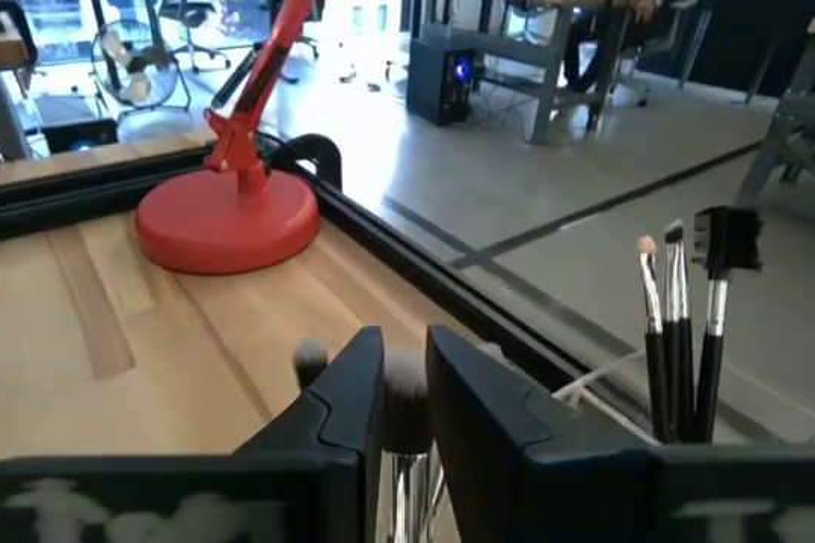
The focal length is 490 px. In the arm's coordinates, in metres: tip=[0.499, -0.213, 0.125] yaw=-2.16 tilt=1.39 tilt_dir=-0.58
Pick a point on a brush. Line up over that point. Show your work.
Brush: at (725, 225)
Going straight down, the gripper lands at: (411, 377)
Offset right in the image ≈ 0.122 m
Offset up in the image ≈ 0.079 m
Image right, in the arm's axes = (cos(yaw), sin(yaw)) = (cos(-2.16), sin(-2.16)) = (-0.556, -0.831)
Image up, in the arm's axes = (-sin(yaw), cos(yaw)) = (0.831, -0.556)
Move = offset right × image right + offset up × image up = 0.122 × (-0.556, -0.831) + 0.079 × (0.831, -0.556) = (-0.002, -0.145) m
New position = tip + move = (0.499, -0.213) + (-0.002, -0.145) = (0.497, -0.358) m
Length of the move = √((-0.002)² + (-0.145)²) = 0.145 m
Lined up before the move (within 0.02 m)? 0.145 ≥ 0.02, so no
